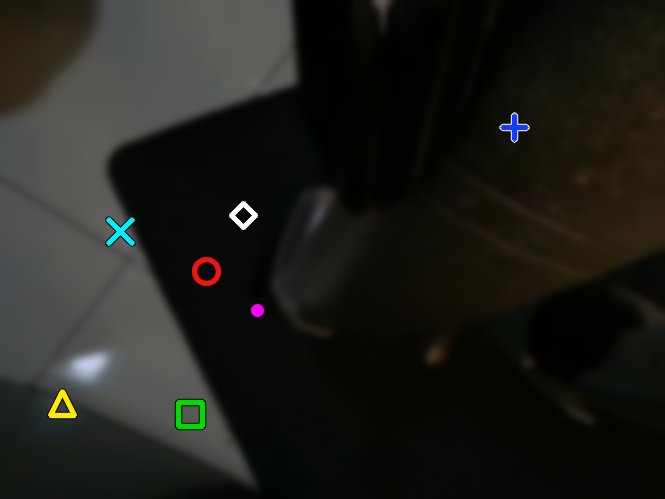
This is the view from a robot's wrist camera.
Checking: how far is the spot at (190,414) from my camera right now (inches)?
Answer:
21.3
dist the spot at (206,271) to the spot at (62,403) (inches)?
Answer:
9.3
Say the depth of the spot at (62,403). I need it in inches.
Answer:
19.9
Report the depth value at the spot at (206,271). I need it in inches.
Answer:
22.6
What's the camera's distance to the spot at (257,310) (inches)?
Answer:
22.8
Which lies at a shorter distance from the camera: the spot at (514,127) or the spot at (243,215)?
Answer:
spot at (514,127)
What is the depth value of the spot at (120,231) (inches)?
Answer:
22.0
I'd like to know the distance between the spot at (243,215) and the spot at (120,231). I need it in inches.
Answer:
6.6
